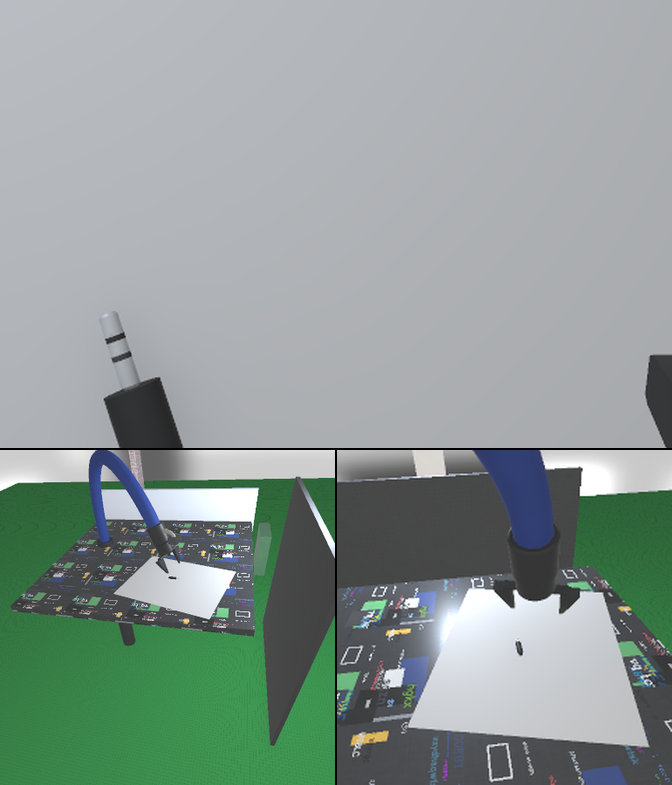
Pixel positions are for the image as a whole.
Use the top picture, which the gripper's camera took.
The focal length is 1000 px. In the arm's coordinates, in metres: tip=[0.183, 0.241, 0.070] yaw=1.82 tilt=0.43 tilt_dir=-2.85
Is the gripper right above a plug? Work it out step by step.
Plug: pixel (136, 400)
Where the gripper would land: (310, 311)
Error right in the picture ≈ -0.030 m
Error up in the picture ≈ -0.015 m
Picture right, in the arm's axes = (cos(yaw), sin(yaw)) = (cos(1.82), sin(1.82)) = (-0.247, 0.969)
Picture up, in the arm's axes = (-sin(yaw), cos(yaw)) = (-0.969, -0.247)
Move = error right × picture right + error up × picture up = -0.030 × (-0.247, 0.969) + (-0.015) × (-0.969, -0.247) = (0.022, -0.025) m
New position = tip + move = (0.183, 0.241) + (0.022, -0.025) = (0.205, 0.216) m
Length of the move = √(0.022² + (-0.025)²) = 0.033 m
Lined up (within 0.02 m)? 0.033 ≥ 0.02, so no
